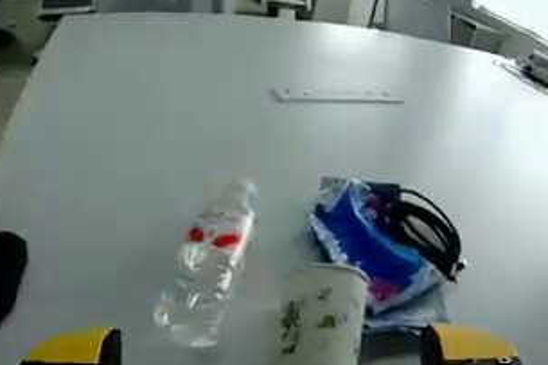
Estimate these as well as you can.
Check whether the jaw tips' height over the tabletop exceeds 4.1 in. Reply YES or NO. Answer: YES
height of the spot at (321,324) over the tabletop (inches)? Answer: ~2.2 in
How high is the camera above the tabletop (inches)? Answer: ~10.7 in
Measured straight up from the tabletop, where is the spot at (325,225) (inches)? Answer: ~1.0 in
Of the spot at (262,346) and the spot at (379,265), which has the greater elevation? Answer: the spot at (379,265)
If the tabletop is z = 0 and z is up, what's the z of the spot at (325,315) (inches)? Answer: ~2.3 in
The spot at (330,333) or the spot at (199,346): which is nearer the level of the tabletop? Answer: the spot at (199,346)
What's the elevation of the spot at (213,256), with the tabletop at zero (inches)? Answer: ~2.1 in
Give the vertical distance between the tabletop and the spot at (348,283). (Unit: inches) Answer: ~2.6 in
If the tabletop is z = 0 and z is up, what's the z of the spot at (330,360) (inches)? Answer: ~2.0 in
